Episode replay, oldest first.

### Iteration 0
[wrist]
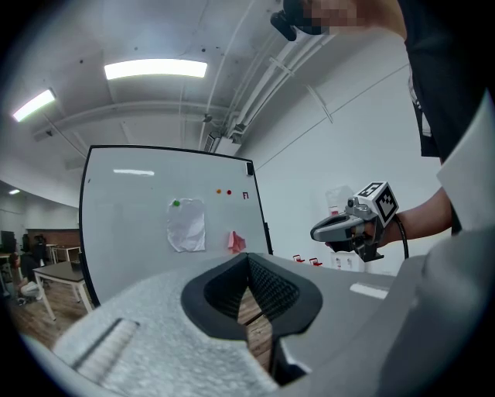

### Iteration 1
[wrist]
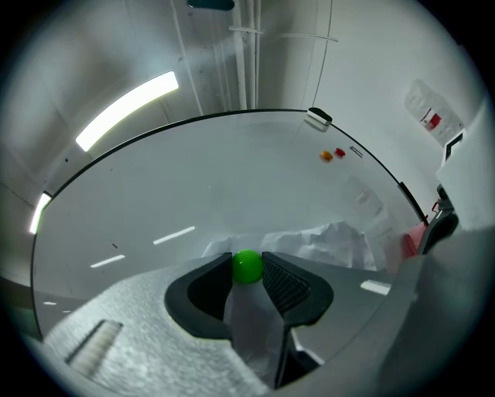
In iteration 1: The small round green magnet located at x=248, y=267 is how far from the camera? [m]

0.10 meters


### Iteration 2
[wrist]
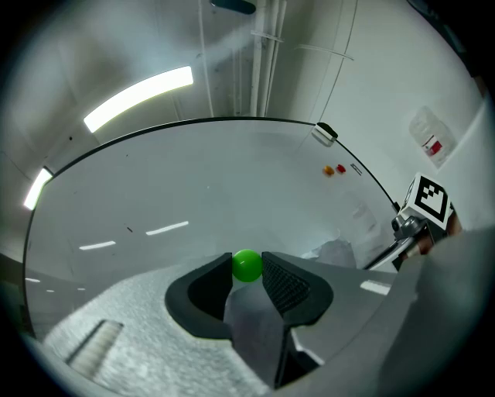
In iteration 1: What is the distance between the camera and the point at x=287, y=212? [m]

0.15 meters

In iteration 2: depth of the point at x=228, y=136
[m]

0.27 meters

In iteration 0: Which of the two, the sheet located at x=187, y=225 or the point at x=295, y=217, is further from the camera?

The point at x=295, y=217

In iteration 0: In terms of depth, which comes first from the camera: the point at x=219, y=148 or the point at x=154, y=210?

The point at x=154, y=210

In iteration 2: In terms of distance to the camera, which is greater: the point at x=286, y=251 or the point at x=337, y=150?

The point at x=337, y=150

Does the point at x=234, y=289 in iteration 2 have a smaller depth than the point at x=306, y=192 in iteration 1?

Yes

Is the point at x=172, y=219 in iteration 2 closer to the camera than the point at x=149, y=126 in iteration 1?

Yes

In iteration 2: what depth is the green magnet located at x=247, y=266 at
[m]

0.10 meters

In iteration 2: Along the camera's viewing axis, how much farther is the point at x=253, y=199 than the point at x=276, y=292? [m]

0.11 meters

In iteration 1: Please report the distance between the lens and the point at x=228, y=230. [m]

0.13 meters

